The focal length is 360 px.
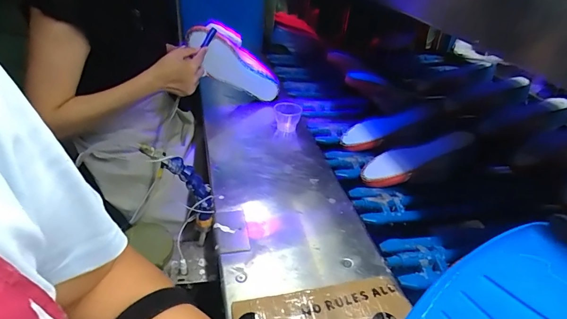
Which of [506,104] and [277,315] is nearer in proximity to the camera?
[277,315]

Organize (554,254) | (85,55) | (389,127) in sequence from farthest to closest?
(389,127)
(85,55)
(554,254)

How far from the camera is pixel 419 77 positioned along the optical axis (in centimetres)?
131.6

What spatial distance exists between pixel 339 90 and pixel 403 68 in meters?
0.418

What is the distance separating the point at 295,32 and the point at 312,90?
40.0cm

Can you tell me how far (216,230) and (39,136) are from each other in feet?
1.181

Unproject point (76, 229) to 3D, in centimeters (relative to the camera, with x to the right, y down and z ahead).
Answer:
(-14.5, 4.9, 25.3)

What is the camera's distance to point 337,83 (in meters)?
1.165

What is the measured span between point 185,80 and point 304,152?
283 millimetres

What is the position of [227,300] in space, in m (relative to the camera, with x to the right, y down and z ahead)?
(-0.071, 0.180, 0.458)

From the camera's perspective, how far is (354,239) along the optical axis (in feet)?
1.877

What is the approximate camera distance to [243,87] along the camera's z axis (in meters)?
0.880

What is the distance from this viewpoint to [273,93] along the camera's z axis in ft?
2.935

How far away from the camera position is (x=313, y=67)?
1286 mm

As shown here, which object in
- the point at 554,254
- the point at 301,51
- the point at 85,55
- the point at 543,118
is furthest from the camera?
the point at 301,51

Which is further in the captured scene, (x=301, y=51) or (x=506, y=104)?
(x=301, y=51)

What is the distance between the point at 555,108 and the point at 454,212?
0.564 m

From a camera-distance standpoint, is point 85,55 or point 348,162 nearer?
point 85,55

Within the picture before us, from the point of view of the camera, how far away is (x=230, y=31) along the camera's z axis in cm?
83.4

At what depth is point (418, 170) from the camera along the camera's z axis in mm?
725

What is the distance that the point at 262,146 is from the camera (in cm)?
78.9

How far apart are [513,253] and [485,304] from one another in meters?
0.043

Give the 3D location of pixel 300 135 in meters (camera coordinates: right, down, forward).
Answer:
(0.039, -0.056, 0.843)
